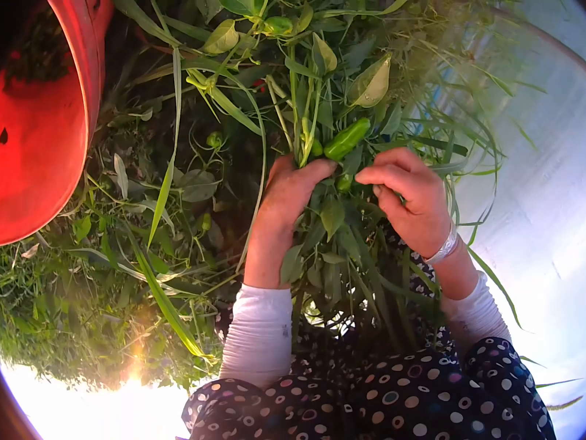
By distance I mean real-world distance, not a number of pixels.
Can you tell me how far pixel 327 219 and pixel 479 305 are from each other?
0.23 meters

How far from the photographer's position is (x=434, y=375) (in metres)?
0.13

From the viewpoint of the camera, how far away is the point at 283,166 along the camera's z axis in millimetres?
246

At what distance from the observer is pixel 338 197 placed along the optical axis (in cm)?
26.7

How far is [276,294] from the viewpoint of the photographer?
254 millimetres

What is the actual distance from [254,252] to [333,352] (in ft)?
0.88

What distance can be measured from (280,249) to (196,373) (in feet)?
1.35

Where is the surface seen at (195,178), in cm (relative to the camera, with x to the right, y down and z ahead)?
(-13.6, -5.8, 29.0)

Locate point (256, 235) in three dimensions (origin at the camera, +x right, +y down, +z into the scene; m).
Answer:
(-0.040, 0.016, 0.242)

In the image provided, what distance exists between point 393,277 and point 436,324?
0.12 m

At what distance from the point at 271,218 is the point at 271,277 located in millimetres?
69

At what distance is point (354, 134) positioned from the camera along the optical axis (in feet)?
0.70

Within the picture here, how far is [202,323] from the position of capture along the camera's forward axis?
1.039ft

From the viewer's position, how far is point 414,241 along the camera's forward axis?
0.679 feet

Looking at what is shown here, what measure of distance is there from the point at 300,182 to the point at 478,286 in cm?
25.2

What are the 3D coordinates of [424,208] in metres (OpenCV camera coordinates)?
(0.123, -0.011, 0.187)

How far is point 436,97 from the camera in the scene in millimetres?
457

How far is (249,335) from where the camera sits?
0.801ft
